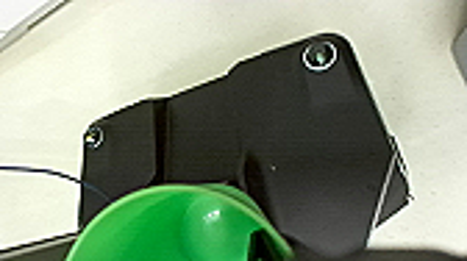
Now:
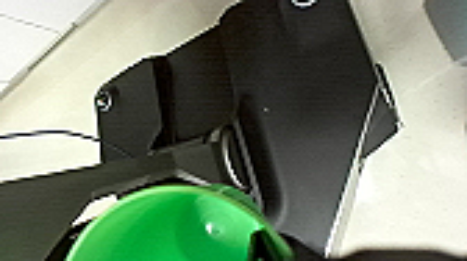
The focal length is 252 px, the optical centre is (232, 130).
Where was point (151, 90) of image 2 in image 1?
[149, 132]
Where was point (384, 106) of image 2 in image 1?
[399, 180]
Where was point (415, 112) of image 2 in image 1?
[415, 182]
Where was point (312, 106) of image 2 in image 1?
[323, 171]
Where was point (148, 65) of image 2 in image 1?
[148, 106]
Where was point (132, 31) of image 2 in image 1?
[133, 69]
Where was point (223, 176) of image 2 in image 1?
hidden
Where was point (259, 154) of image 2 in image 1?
hidden
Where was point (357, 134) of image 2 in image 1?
[371, 207]
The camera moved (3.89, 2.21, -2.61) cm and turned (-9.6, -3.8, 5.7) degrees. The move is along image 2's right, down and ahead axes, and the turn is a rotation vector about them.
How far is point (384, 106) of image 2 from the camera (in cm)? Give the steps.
Same point in image 1: (399, 180)
Lens distortion: small
Corrected for the turn = (399, 180) rotated by (9.6, 3.8, -5.7) degrees = (424, 120)
Shift in x = 424 − 384 = 40 px
Pixels from centre = 424 − 232 = 192 px
Depth = (focal length × move right − pixels from centre × move ahead) / shift = (252 × 3.89 − 192 × (-2.61)) / 40 = (980.28 − (-501.12)) / 40 = 1481.4 / 40 = 37.0 cm
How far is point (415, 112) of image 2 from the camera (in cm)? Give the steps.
Same point in image 1: (415, 182)
Lens distortion: small
Corrected for the turn = (415, 182) rotated by (9.6, 3.8, -5.7) degrees = (441, 121)
Shift in x = 441 − 415 = 26 px
Pixels from centre = 441 − 232 = 209 px
Depth = (focal length × move right − pixels from centre × move ahead) / shift = (252 × 3.89 − 209 × (-2.61)) / 26 = (980.28 − (-545.49)) / 26 = 1525.77 / 26 = 58.7 cm
